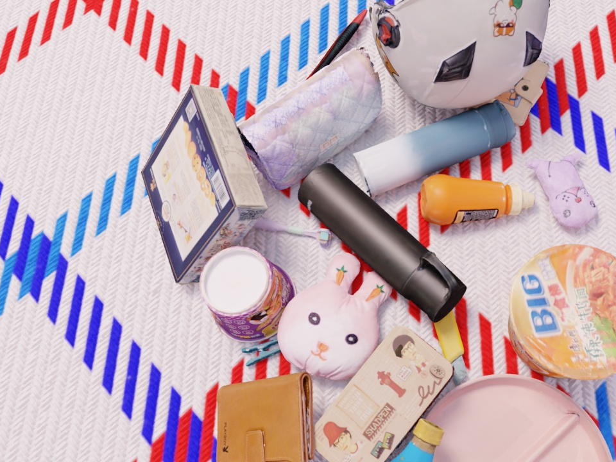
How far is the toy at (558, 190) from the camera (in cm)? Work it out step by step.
Edges: (554, 161), (574, 228)
Actual size ≈ 9.3 cm
Size in pixels = √((574 - 554)² + (228 - 161)²) = 70 px
Focal length ≈ 590 px
Depth = focal length · actual size / size in pixels = 590 · 9.3 / 70 = 78.4 cm
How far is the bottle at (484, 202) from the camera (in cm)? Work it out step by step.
Edges: (420, 190), (533, 205)
Actual size ≈ 15.0 cm
Size in pixels = √((533 - 420)² + (205 - 190)²) = 114 px
Depth = focal length · actual size / size in pixels = 590 · 15.0 / 114 = 77.6 cm
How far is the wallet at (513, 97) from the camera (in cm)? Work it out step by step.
Edges: (547, 63), (509, 113)
Actual size ≈ 9.1 cm
Size in pixels = √((547 - 509)² + (113 - 63)²) = 63 px
Depth = focal length · actual size / size in pixels = 590 · 9.1 / 63 = 85.2 cm
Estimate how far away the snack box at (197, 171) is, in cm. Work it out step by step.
Edges: (188, 89), (236, 244)
Actual size ≈ 20.3 cm
Size in pixels = √((236 - 188)² + (244 - 89)²) = 162 px
Depth = focal length · actual size / size in pixels = 590 · 20.3 / 162 = 73.9 cm
